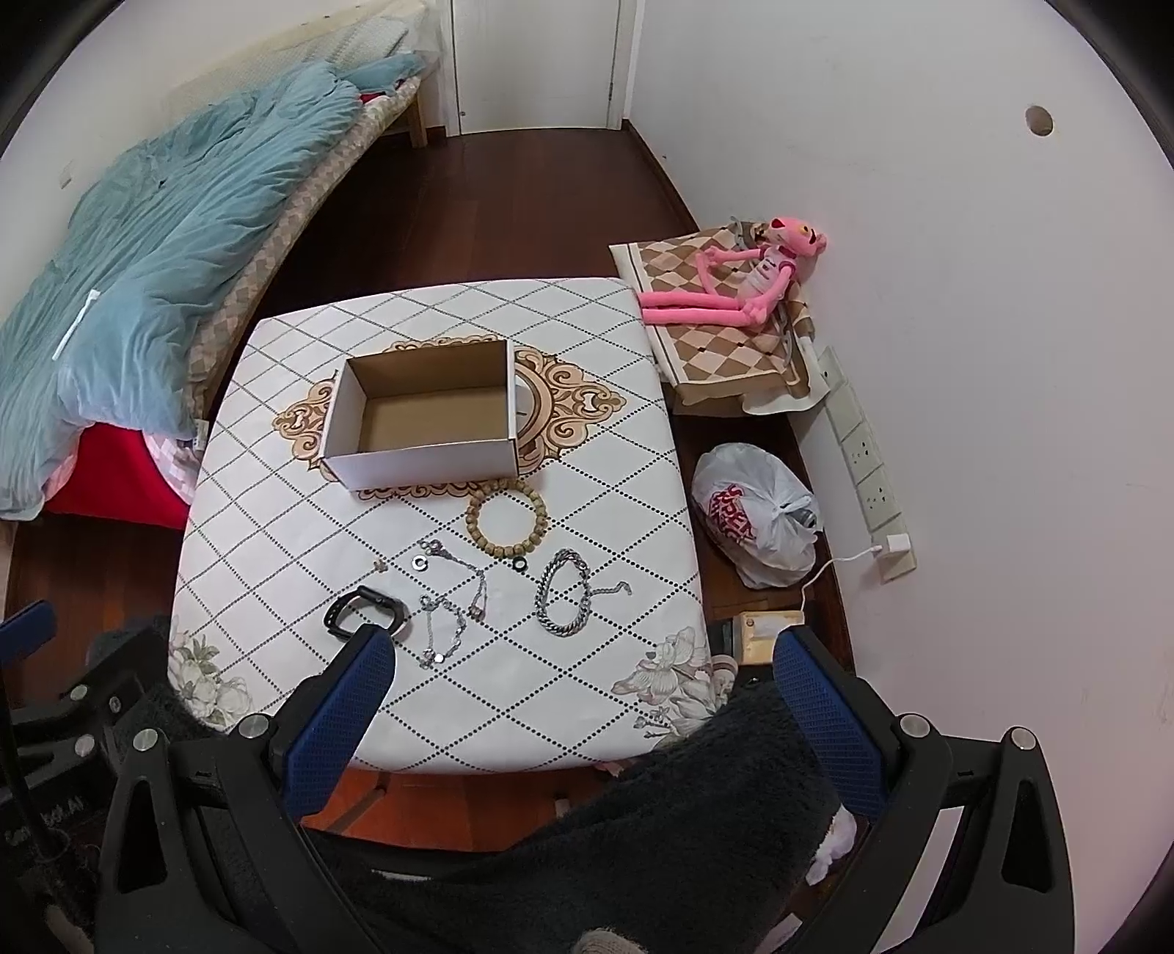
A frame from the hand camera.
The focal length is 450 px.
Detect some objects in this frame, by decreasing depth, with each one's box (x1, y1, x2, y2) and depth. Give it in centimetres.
brown checkered cloth: [611, 227, 827, 413]; 80.5 cm
white plastic bag: [692, 443, 822, 589]; 72.6 cm
pink plush toy: [638, 218, 827, 328]; 70.6 cm
white power strip: [819, 346, 917, 581]; 64.6 cm
white charger: [799, 533, 912, 616]; 56.6 cm
white cardboard box: [322, 341, 518, 491]; 46.2 cm
wooden bead bracelet: [466, 478, 549, 558]; 42.4 cm
black fitness band: [324, 586, 408, 641]; 36.7 cm

